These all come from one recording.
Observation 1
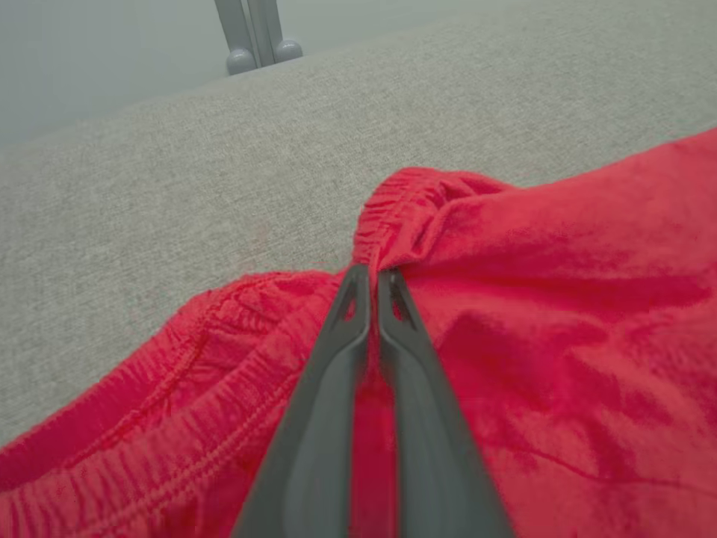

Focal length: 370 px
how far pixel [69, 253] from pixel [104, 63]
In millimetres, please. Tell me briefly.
Close to 413 millimeters.

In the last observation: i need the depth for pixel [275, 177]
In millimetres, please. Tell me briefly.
Estimated at 179 millimeters.

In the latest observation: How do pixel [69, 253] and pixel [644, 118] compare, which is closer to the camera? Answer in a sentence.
That would be pixel [69, 253].

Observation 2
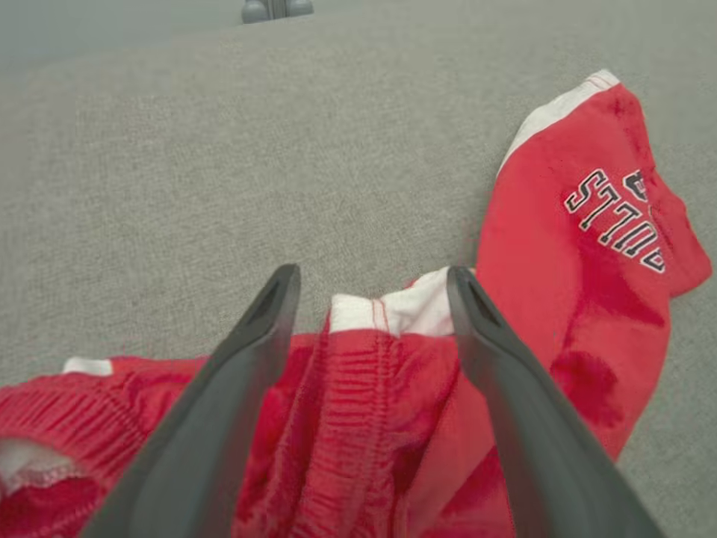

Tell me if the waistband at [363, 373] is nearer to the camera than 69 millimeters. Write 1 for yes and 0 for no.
0

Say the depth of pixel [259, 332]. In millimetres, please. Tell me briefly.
Roughly 81 millimeters.

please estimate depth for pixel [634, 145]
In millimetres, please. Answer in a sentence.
That's 202 millimeters.

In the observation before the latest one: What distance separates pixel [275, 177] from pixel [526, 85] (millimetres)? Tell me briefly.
Best guess: 166 millimeters.

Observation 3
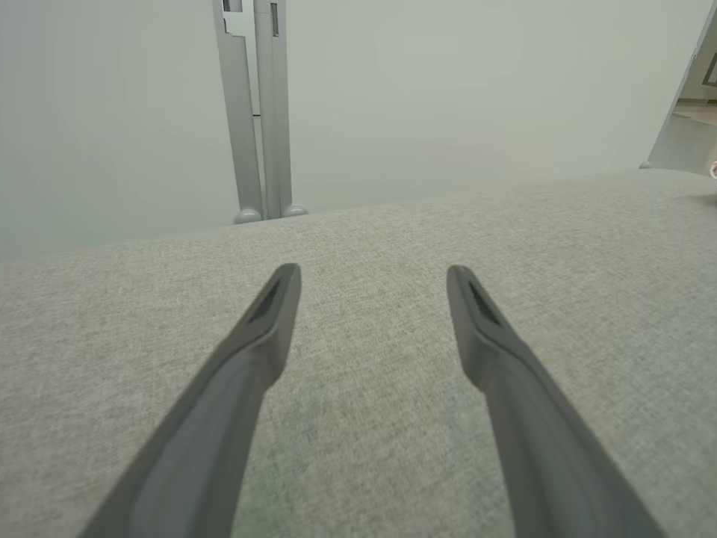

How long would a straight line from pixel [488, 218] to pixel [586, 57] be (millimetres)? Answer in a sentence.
They're about 608 millimeters apart.

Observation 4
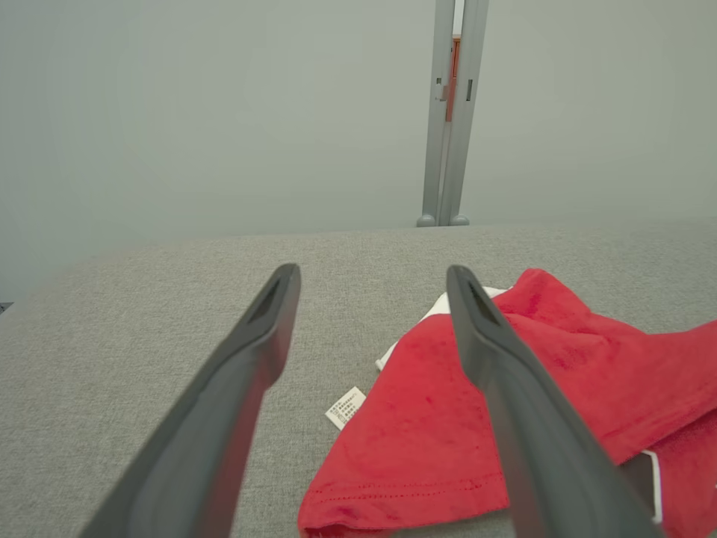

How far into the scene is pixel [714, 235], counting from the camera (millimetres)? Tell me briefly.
412 millimeters.

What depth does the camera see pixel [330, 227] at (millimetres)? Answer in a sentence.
I'd say 757 millimeters.

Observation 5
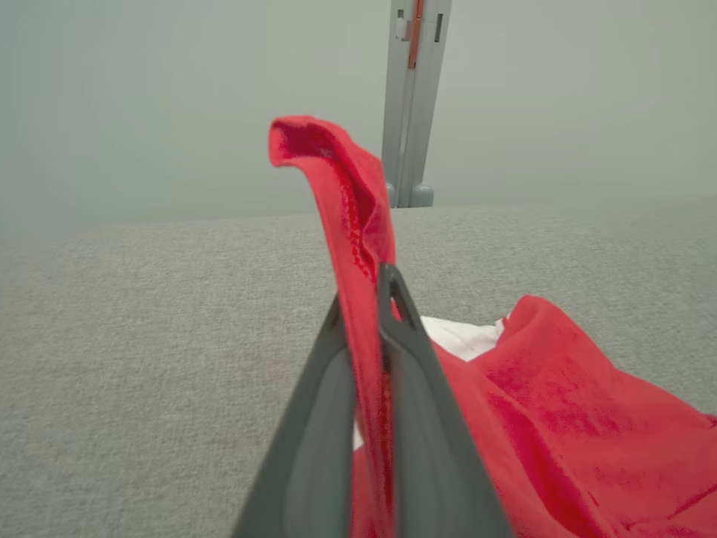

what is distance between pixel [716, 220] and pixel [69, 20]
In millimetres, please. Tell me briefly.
~770 millimeters

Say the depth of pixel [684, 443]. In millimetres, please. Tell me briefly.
Estimated at 156 millimeters.

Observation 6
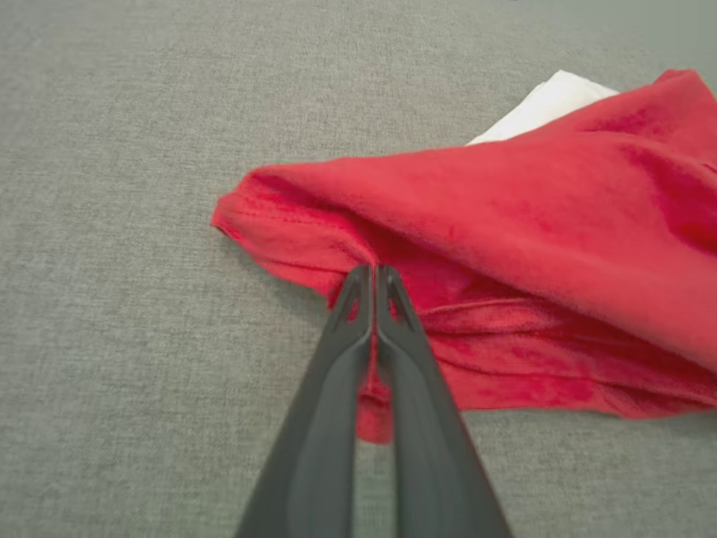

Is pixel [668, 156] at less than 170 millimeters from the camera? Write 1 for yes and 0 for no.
1

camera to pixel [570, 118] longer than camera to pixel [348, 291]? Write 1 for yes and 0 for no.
1

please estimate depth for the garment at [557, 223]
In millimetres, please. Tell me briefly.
About 110 millimeters.

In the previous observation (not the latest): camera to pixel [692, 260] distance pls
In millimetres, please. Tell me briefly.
Roughly 289 millimeters.

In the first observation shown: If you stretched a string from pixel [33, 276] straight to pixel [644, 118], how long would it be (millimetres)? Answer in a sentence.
My estimate is 321 millimeters.

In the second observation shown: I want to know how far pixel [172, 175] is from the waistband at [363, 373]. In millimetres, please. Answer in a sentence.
I get 161 millimeters.

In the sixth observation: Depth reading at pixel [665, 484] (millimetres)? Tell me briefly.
Roughly 118 millimeters.

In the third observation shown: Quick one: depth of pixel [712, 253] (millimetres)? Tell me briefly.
222 millimeters.

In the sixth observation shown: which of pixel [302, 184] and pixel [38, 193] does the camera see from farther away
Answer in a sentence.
Pixel [38, 193] is the farther one.

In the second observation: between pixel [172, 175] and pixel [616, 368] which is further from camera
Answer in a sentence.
Pixel [172, 175] lies farther out.

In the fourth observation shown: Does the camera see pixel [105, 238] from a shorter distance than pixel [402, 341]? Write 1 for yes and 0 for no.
0

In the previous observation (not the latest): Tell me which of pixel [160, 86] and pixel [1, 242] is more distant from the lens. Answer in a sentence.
The farther one is pixel [160, 86].

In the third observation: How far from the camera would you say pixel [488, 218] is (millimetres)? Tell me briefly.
258 millimeters.

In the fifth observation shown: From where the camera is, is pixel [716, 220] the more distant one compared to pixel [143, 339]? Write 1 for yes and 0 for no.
1

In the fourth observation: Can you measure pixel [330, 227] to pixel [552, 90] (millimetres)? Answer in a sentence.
I'd say 480 millimeters.

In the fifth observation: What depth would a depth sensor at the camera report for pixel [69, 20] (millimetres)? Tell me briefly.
Close to 424 millimeters.

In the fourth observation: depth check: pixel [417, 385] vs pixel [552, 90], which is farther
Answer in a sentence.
Pixel [552, 90] lies farther out.

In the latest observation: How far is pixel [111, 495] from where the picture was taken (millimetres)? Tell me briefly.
103 millimeters or so.

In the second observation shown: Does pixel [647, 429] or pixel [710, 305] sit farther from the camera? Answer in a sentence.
It would be pixel [710, 305].

